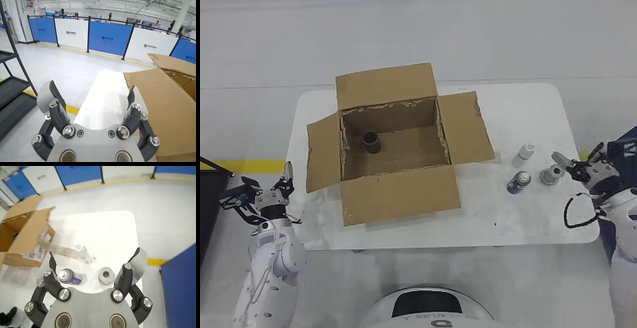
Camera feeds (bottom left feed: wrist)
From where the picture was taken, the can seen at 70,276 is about 21 centimeters away.
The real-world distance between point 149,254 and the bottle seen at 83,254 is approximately 99 centimeters.
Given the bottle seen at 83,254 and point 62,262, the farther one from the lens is point 62,262.
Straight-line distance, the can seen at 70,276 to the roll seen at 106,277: 10 centimeters.
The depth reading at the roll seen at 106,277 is 22 centimeters.
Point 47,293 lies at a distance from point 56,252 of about 19 centimeters.
